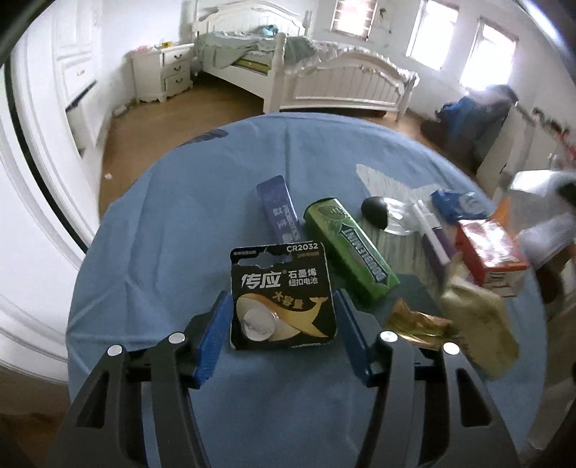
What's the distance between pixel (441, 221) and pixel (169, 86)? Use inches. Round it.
~99 in
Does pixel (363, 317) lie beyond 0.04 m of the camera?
yes
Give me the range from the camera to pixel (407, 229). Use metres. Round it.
About 0.19 m.
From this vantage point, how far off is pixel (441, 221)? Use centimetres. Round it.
21 cm or so.
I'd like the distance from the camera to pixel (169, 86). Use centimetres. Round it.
The depth is 165 cm.
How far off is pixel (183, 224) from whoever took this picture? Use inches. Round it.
I'd say 6 in.
